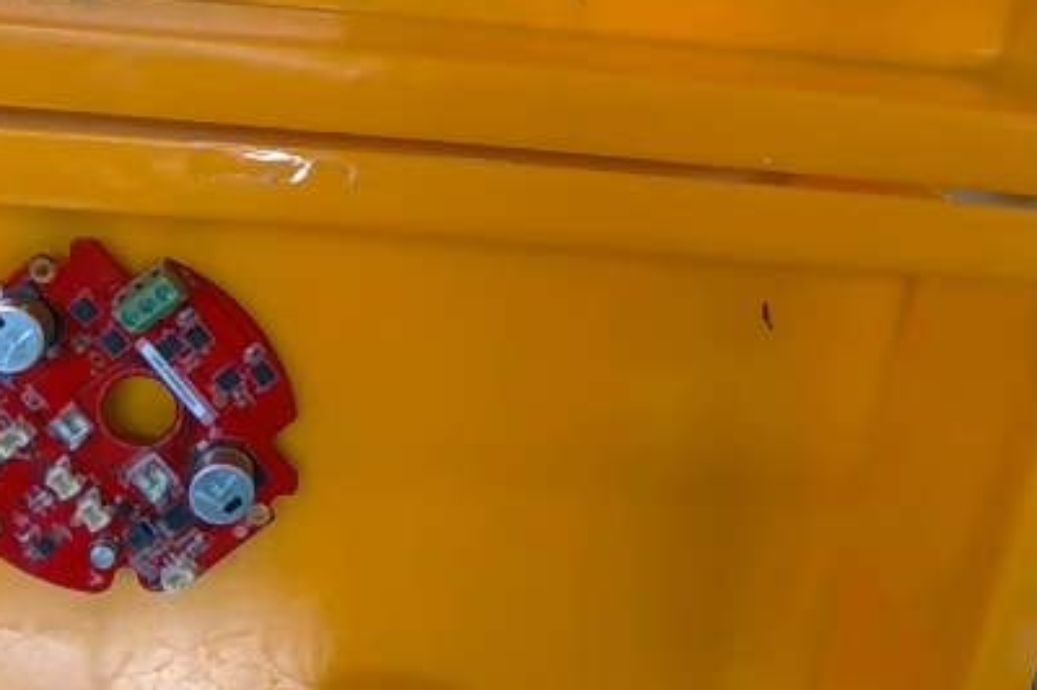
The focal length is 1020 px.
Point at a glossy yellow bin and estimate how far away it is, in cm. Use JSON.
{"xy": [602, 504], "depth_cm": 28.7}
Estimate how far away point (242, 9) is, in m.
0.235
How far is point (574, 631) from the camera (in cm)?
30.1
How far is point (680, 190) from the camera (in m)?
0.193
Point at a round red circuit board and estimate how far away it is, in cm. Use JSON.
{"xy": [42, 470], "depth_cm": 26.3}
